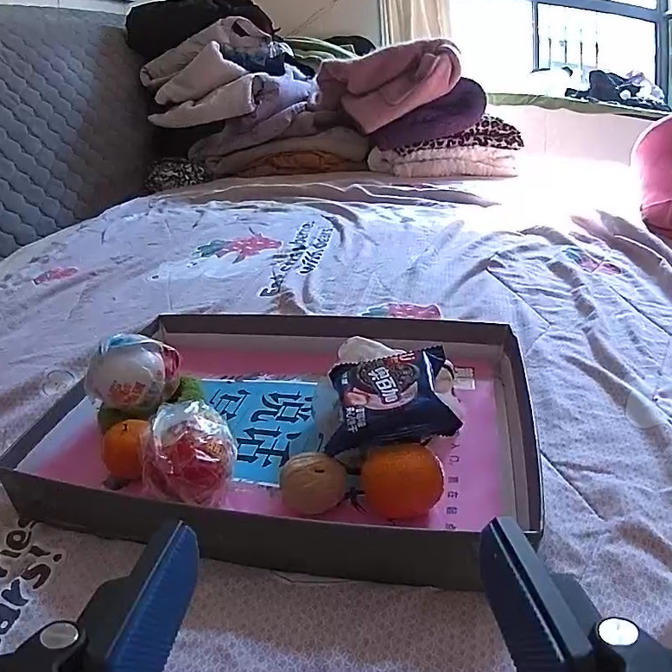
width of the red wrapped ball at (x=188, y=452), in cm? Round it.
5 centimetres.
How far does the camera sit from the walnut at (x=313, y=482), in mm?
258 millimetres.
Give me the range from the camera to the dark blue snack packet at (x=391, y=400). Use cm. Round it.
27 centimetres.
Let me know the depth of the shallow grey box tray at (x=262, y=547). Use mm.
237 millimetres.
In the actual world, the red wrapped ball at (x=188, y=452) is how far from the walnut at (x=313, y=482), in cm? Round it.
6 centimetres.
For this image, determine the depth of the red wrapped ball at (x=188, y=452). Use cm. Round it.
25 centimetres.
